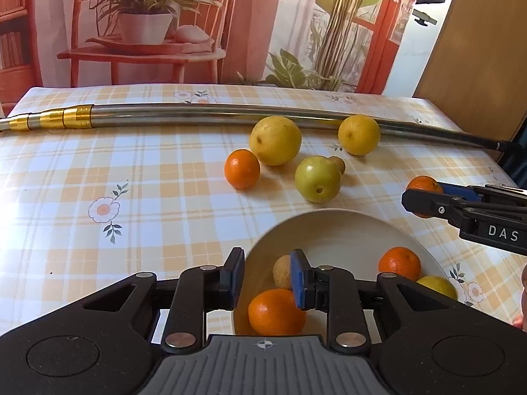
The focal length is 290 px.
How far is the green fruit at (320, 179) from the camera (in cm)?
29.0
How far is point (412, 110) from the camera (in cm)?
57.5
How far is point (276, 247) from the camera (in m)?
0.227
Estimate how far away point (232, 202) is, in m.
0.281
